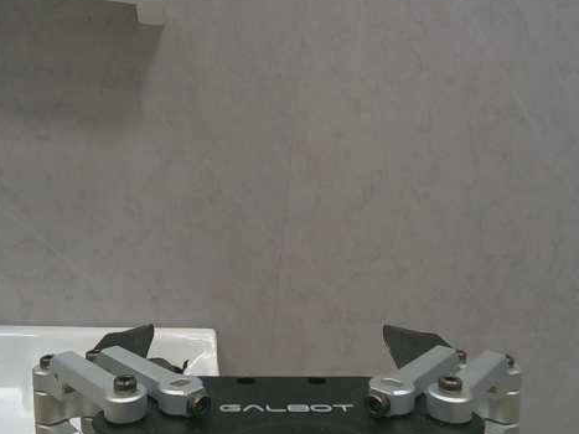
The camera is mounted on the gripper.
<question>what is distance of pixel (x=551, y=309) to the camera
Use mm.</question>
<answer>740 mm</answer>
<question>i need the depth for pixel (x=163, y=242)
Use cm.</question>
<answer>58.0 cm</answer>
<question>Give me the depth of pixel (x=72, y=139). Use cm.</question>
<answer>52.7 cm</answer>
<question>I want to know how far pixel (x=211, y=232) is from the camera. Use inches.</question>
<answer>23.4 in</answer>
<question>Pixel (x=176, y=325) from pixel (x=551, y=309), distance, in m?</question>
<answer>0.544 m</answer>
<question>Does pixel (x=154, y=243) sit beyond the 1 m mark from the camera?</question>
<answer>no</answer>
